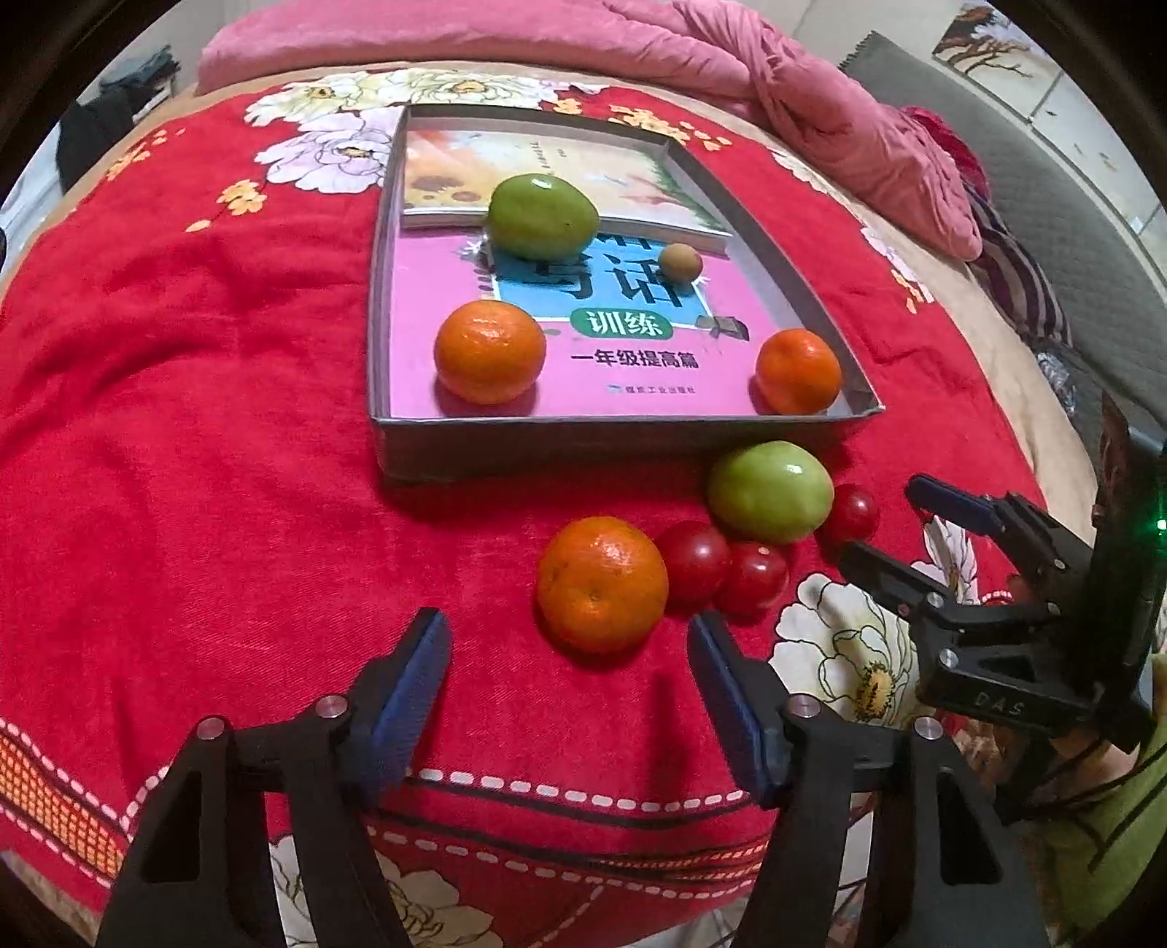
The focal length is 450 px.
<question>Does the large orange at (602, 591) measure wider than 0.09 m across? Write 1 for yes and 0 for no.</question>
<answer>0</answer>
